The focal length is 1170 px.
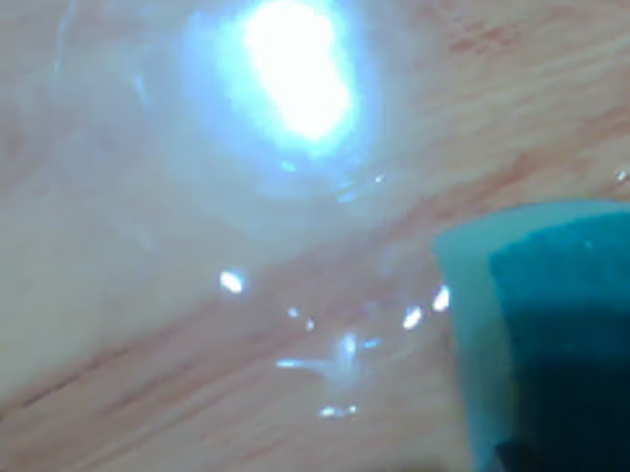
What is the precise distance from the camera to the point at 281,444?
0.227 m

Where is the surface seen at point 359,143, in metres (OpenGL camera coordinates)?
(0.008, 0.018, -0.225)

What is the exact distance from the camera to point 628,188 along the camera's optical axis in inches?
8.75

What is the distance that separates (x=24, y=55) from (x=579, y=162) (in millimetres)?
108

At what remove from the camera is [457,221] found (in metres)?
0.224

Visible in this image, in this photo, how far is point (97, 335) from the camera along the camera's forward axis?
8.99 inches

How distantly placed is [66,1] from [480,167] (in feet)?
0.279

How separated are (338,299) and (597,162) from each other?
0.057 meters

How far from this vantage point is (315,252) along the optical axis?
22.6 centimetres

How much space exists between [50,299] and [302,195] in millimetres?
51

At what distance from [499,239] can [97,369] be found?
8.1 centimetres

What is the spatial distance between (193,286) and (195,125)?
0.031m

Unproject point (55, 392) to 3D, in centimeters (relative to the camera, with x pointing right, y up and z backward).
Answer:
(-4.9, -3.0, -22.9)

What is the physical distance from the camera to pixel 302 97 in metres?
0.225

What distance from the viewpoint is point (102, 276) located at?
0.748 feet

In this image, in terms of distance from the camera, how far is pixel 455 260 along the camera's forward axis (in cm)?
21.8

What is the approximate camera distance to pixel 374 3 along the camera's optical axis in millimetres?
224

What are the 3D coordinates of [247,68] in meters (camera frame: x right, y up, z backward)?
(-0.013, 0.032, -0.225)
